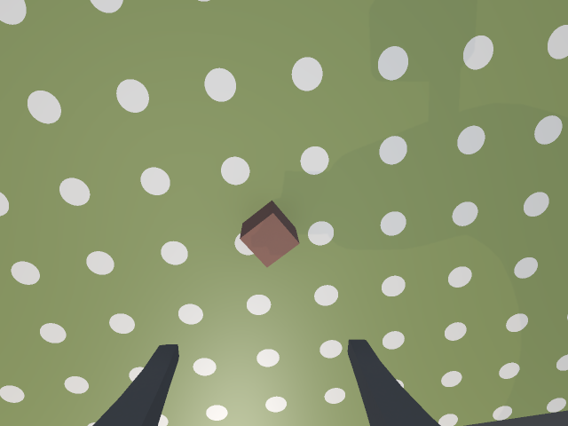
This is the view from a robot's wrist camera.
Image vertical correction to aim the jaws at the block: up
forward gap from the jaw tips along the tool axis to the block (inches): 2.7
remaining stroke from fingertips to pixel 427,78 (inches): 3.5
